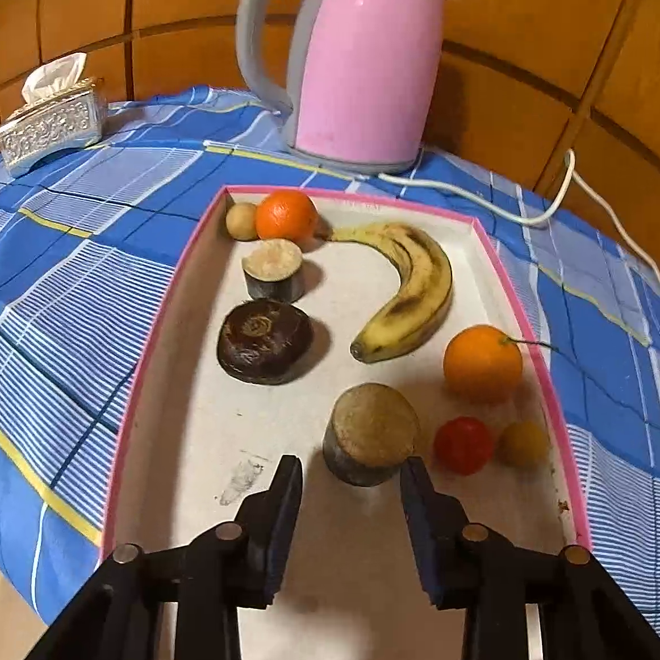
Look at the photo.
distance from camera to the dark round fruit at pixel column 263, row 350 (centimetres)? 14.3 centimetres
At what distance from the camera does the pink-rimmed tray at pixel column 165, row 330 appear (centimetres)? 14.2 centimetres
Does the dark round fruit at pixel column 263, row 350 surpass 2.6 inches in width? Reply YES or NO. NO
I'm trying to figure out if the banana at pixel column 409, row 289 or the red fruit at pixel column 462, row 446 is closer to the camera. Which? the red fruit
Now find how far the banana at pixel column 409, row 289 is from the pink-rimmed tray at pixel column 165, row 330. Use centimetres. 12.3 centimetres
